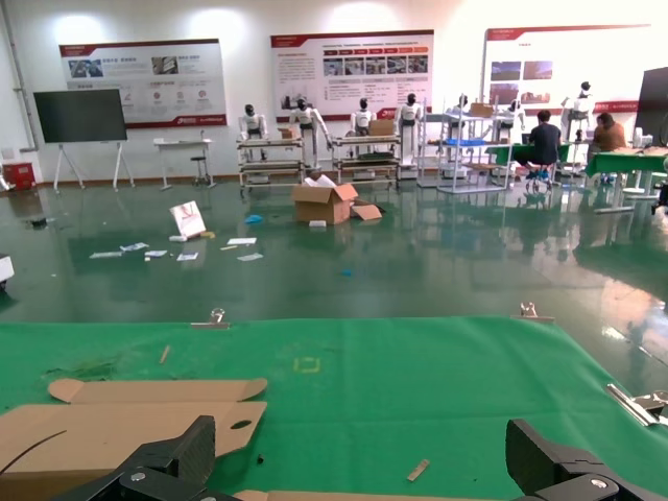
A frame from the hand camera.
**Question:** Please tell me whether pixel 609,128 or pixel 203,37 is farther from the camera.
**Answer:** Pixel 203,37.

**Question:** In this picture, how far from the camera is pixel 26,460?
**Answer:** ~0.39 m.

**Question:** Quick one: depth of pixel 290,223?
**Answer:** ~4.61 m.

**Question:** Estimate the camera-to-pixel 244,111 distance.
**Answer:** ~6.42 m.

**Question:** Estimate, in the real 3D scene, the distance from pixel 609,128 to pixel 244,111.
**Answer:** ~5.09 m.

